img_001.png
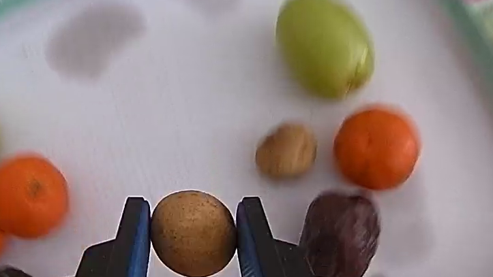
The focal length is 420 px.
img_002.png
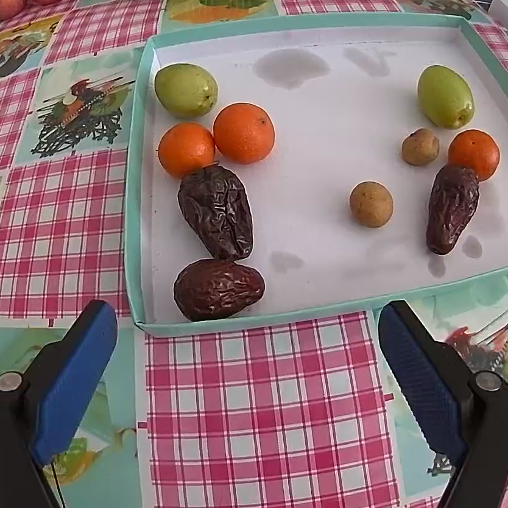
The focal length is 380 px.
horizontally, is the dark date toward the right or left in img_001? Right
